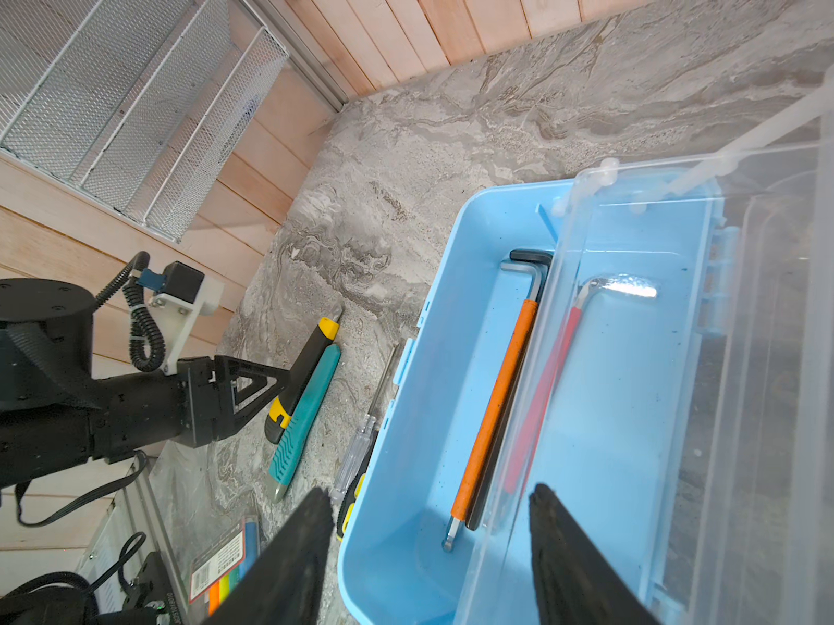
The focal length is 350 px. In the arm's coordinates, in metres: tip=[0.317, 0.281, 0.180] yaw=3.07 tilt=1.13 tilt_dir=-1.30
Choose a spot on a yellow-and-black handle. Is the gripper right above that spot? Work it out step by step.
Yellow-and-black handle: at (323, 333)
Going straight down, the gripper lands at: (577, 520)
Gap right in the picture ≈ -0.243 m
Gap up in the picture ≈ 0.184 m
Picture right, in the arm's axes = (cos(yaw), sin(yaw)) = (cos(3.07), sin(3.07)) = (-0.997, 0.072)
Picture up, in the arm's axes = (-sin(yaw), cos(yaw)) = (-0.072, -0.997)
Move = gap right × picture right + gap up × picture up = -0.243 × (-0.997, 0.072) + 0.184 × (-0.072, -0.997) = (0.229, -0.201) m
New position = tip + move = (0.317, 0.281) + (0.229, -0.201) = (0.546, 0.080) m
Length of the move = √(0.229² + (-0.201)²) = 0.305 m
Lined up (within 0.02 m)? 0.305 ≥ 0.02, so no
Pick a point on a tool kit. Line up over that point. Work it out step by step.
Tool kit: at (643, 378)
Going straight down, the gripper lands at: (577, 520)
Gap right in the picture ≈ 0.056 m
Gap up in the picture ≈ 0.070 m
Picture right, in the arm's axes = (cos(yaw), sin(yaw)) = (cos(3.07), sin(3.07)) = (-0.997, 0.072)
Picture up, in the arm's axes = (-sin(yaw), cos(yaw)) = (-0.072, -0.997)
Move = gap right × picture right + gap up × picture up = 0.056 × (-0.997, 0.072) + 0.070 × (-0.072, -0.997) = (-0.061, -0.066) m
New position = tip + move = (0.317, 0.281) + (-0.061, -0.066) = (0.256, 0.215) m
Length of the move = √((-0.061)² + (-0.066)²) = 0.090 m
Lined up before the move (within 0.02 m)? 0.090 ≥ 0.02, so no
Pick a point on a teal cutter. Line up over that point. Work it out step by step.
Teal cutter: at (292, 441)
Going straight down, the gripper lands at: (577, 520)
Gap right in the picture ≈ -0.270 m
Gap up in the picture ≈ 0.074 m
Picture right, in the arm's axes = (cos(yaw), sin(yaw)) = (cos(3.07), sin(3.07)) = (-0.997, 0.072)
Picture up, in the arm's axes = (-sin(yaw), cos(yaw)) = (-0.072, -0.997)
Move = gap right × picture right + gap up × picture up = -0.270 × (-0.997, 0.072) + 0.074 × (-0.072, -0.997) = (0.264, -0.093) m
New position = tip + move = (0.317, 0.281) + (0.264, -0.093) = (0.581, 0.188) m
Length of the move = √(0.264² + (-0.093)²) = 0.280 m
Lined up before the move (within 0.02 m)? 0.280 ≥ 0.02, so no
